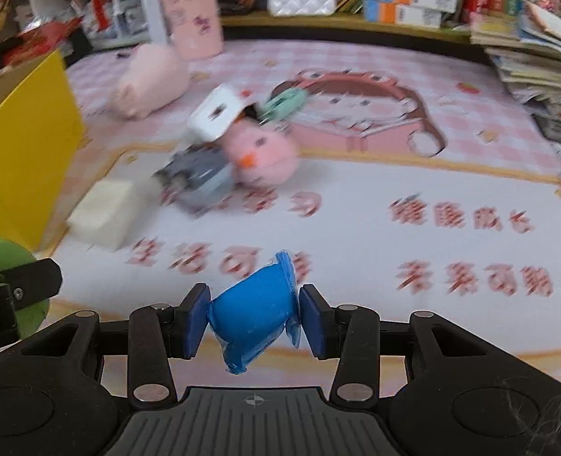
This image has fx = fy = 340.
[request] Distance from the pink checked cartoon mat at (427, 189) to the surface at (81, 255)?
[reply] 11.8 inches.
[request] State how much farther from the camera the surface at (325, 85) is than the surface at (365, 281).
[reply] 7.9 inches.
[request] From where this photo was taken, how far away is the pink checked cartoon mat at (427, 189)?
[reply] 11.3 inches.
[request] How much more remote from the camera is the surface at (109, 99) than the surface at (81, 255)?
[reply] 7.9 inches.
[request] I'm trying to tell which is farther from the camera, the surface at (53, 251) or the surface at (34, 289).
[reply] The surface at (53, 251).
[request] Measure the surface at (325, 85) to the surface at (302, 170), straight line.
[reply] 7.3 inches.
[request] Please tell me the depth of the surface at (302, 170) as seen from the camera.
[reply] 12.2 inches.
